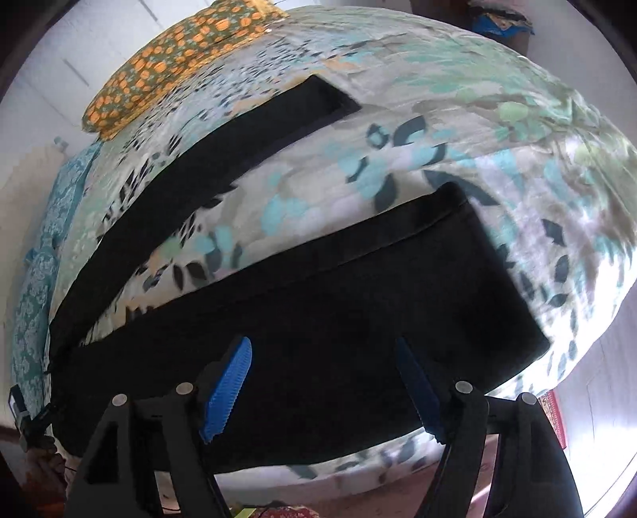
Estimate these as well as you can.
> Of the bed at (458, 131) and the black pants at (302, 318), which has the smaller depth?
black pants
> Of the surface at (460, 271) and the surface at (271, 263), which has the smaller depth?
surface at (460, 271)
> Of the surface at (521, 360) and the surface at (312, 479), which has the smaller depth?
surface at (521, 360)
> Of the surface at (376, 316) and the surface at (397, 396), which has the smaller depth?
surface at (397, 396)
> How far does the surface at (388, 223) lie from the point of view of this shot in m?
0.155
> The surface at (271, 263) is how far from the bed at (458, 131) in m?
0.205
